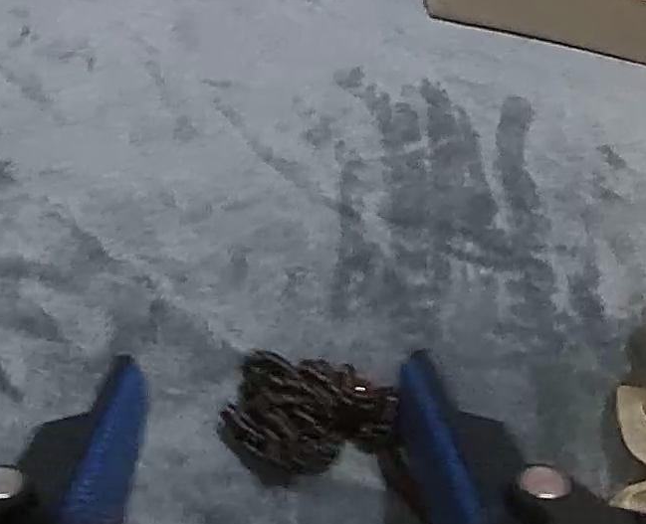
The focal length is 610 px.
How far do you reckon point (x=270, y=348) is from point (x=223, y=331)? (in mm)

11

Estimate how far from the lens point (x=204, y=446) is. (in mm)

120

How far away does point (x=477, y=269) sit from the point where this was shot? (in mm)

160

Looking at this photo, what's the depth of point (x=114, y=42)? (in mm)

186

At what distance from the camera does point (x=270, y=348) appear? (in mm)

136

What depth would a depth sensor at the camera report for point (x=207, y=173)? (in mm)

161

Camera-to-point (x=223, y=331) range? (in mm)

135

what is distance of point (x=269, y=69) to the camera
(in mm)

192

